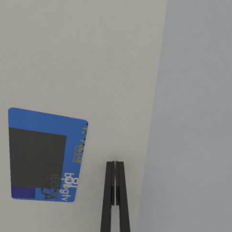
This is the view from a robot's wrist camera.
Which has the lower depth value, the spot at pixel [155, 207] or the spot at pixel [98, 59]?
spot at pixel [98, 59]

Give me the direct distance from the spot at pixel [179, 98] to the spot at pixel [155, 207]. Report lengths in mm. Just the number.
122

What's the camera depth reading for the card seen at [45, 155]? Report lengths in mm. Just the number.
98

